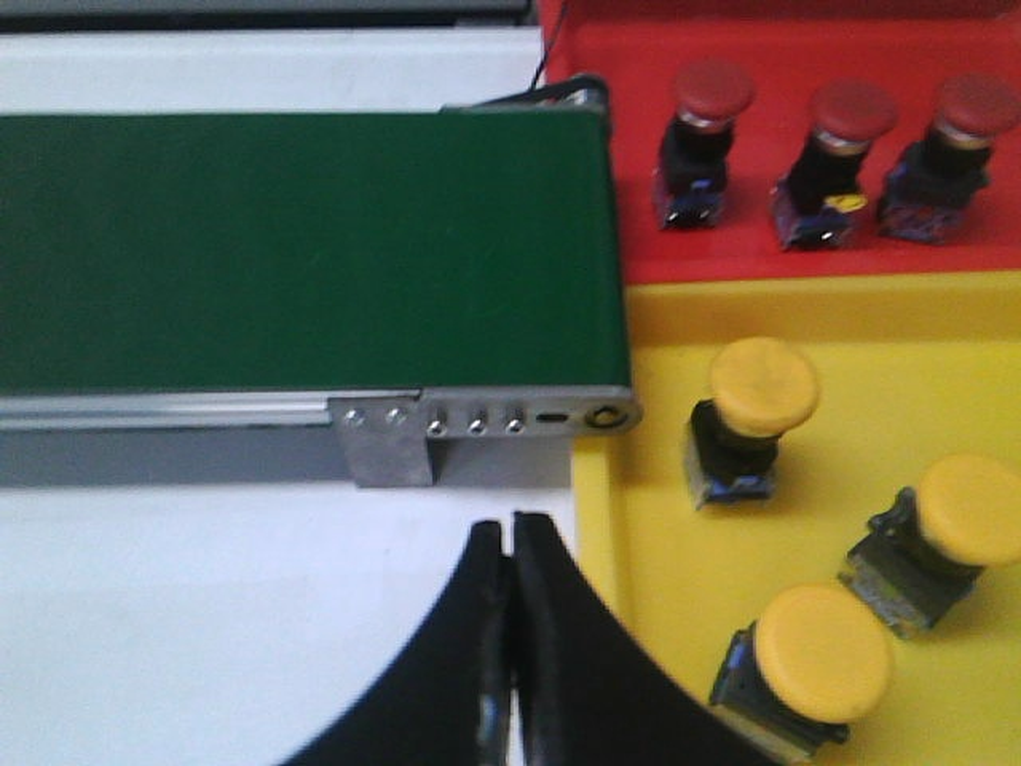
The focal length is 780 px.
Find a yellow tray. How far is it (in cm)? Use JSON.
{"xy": [916, 355], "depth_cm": 37.2}
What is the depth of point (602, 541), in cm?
29.2
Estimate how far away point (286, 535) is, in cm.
32.8
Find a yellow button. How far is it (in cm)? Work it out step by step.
Pixel: (823, 655)
Opposite edges: (779, 698), (867, 610)
Apparent span = √((867 − 779)² + (698 − 610)²) = 124 px
Actual span ≈ 3.7 cm
Depth = focal length × actual span / apparent span = 780 × 3.7 / 124 = 23.3 cm
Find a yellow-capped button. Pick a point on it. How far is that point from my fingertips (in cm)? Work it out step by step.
Where the fingertips would meet: pixel (525, 580), depth ≈ 11.7 cm
Yellow-capped button: pixel (763, 383), depth ≈ 27.3 cm
Forward = object depth − fingertip depth = 27.3 − 11.7 = 15.6 cm
Right of the fingertips ≈ 8.6 cm
Down from the fingertips ≈ -2.5 cm
Total distance = √(forward² + right² + down²) = √(15.6² + 8.6² + (-2.5)²) = 18.0 cm
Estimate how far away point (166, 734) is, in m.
0.286
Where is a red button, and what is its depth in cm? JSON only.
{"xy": [852, 110], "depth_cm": 34.9}
